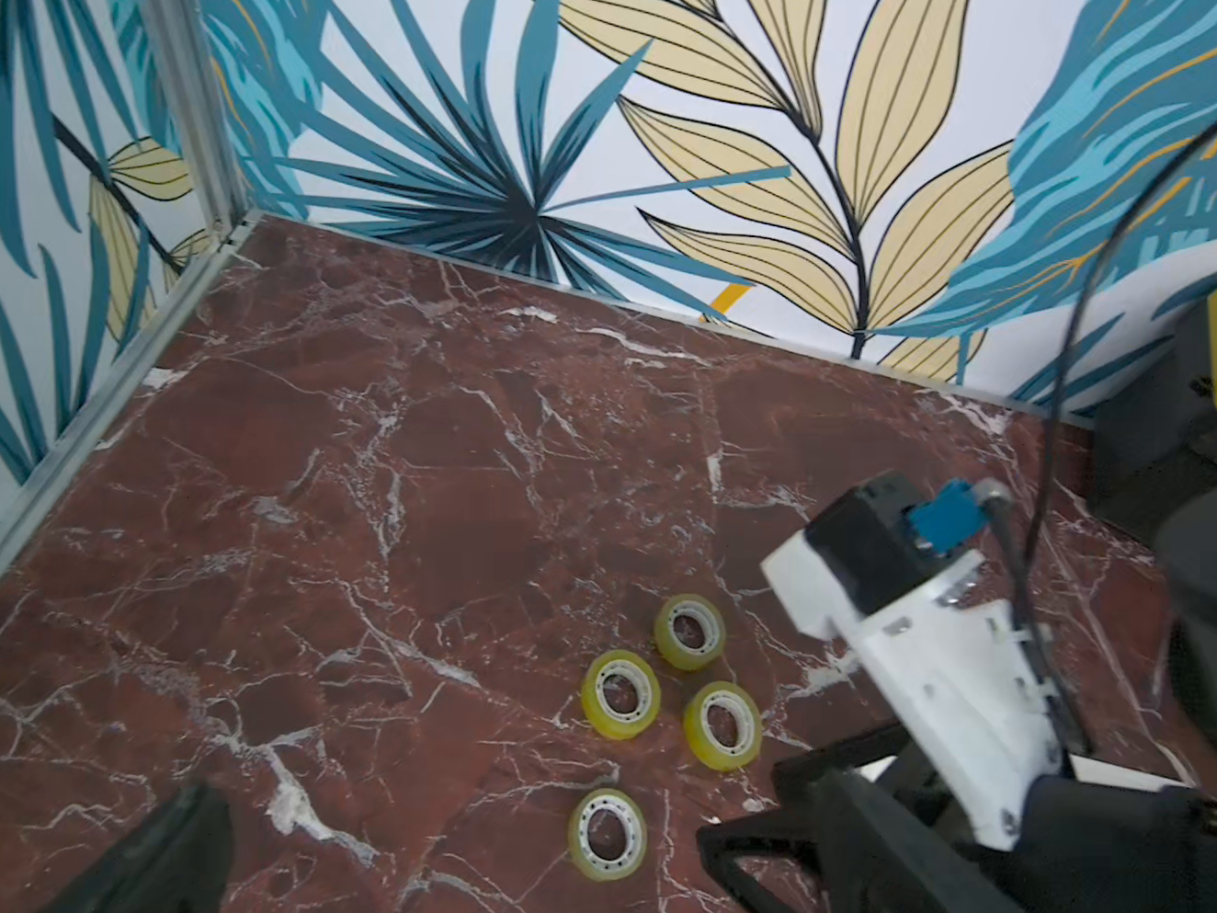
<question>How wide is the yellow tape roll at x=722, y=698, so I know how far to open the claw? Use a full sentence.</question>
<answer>Edge to edge, the yellow tape roll at x=722, y=698 spans 5.0 centimeters.</answer>
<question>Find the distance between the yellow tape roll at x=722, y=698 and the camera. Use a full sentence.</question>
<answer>The yellow tape roll at x=722, y=698 appears at a camera distance of 40.0 centimeters.</answer>
